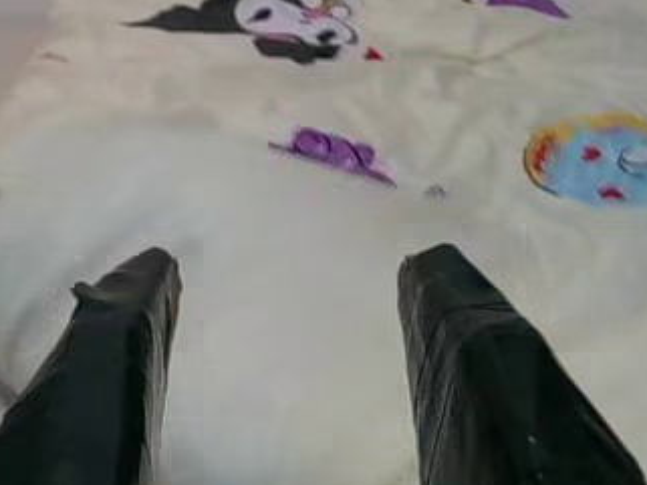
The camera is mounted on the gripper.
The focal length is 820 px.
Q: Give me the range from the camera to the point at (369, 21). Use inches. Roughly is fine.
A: Approximately 29 inches
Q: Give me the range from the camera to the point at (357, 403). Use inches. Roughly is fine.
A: Approximately 9 inches
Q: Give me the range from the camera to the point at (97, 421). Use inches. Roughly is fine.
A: Approximately 3 inches
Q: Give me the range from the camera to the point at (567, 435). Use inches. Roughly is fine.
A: Approximately 3 inches
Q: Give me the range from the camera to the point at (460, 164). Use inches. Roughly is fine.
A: Approximately 21 inches
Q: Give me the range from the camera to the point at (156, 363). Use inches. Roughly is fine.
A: Approximately 3 inches
